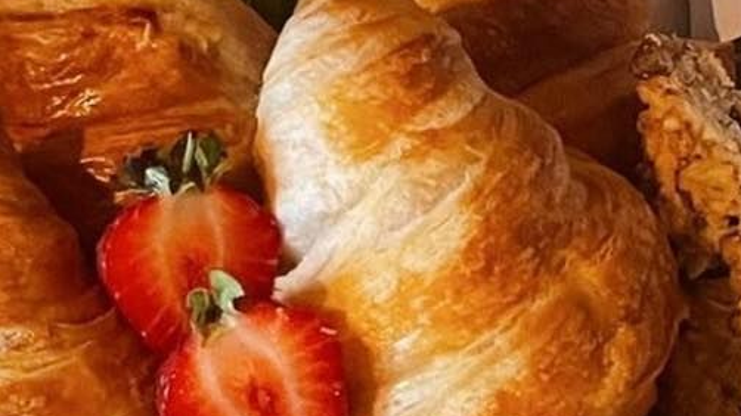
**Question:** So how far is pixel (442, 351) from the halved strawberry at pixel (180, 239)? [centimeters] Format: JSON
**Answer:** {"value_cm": 5.2}

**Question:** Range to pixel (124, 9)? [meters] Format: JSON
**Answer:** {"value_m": 0.560}

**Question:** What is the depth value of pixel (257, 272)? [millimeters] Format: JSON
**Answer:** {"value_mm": 552}

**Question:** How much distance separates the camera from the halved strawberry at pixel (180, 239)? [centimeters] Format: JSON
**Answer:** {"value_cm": 55.0}

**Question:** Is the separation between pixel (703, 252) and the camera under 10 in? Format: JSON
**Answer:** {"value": false}

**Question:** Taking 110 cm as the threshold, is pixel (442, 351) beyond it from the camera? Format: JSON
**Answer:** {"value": false}

